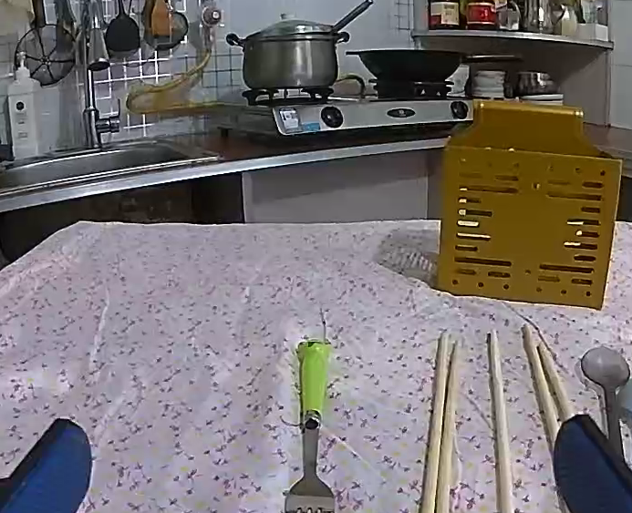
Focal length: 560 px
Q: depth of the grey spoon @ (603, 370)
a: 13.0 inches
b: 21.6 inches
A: a
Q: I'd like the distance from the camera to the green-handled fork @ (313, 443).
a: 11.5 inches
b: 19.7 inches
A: a
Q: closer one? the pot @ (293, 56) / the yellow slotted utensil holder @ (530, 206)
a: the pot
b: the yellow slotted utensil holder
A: b
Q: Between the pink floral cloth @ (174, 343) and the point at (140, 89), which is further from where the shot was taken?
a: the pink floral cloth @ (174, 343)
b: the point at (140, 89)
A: b
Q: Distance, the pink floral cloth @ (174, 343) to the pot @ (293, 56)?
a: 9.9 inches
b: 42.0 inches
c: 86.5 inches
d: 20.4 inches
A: b
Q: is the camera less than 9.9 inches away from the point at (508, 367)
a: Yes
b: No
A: b
